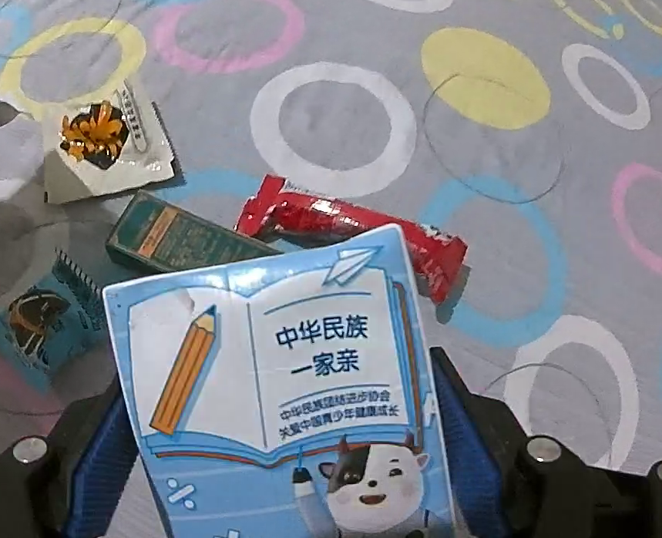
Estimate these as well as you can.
What's the camera's distance to the light blue carton at (290, 400)?
a: 58 millimetres b: 87 millimetres

b

What's the camera's distance to the spot at (236, 159)?
a: 466 millimetres b: 260 millimetres

b

What's the camera's distance to the spot at (185, 10)?
a: 152 millimetres b: 1169 millimetres c: 592 millimetres d: 300 millimetres

d

What's the camera's distance to the spot at (442, 302)?
a: 248 millimetres b: 378 millimetres

a

What's the camera's distance to the spot at (385, 203)?
a: 191 millimetres b: 374 millimetres c: 136 millimetres d: 267 millimetres

d

